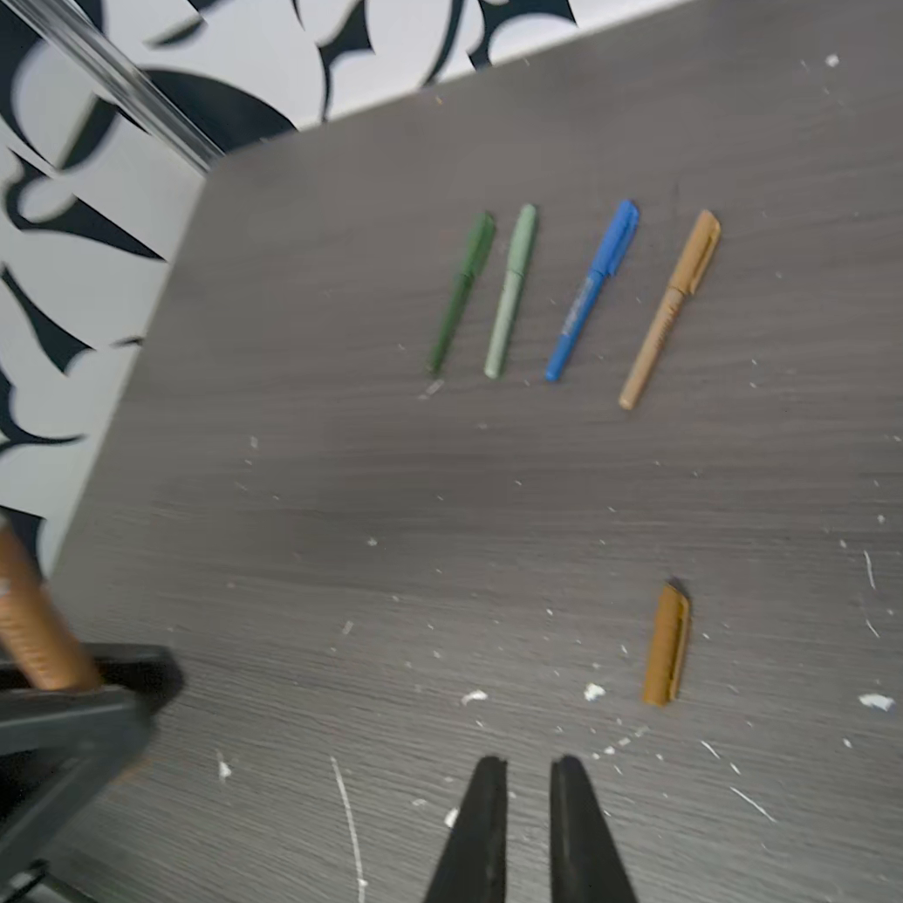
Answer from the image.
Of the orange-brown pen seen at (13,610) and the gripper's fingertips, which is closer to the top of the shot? The orange-brown pen seen at (13,610) is nearer the top of the shot than the gripper's fingertips.
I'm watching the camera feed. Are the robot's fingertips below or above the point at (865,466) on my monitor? The robot's fingertips appear below the point at (865,466) in the image.
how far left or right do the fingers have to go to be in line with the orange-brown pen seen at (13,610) The sideways correction needed to align the end effector with the orange-brown pen seen at (13,610) is 12.2 cm left.
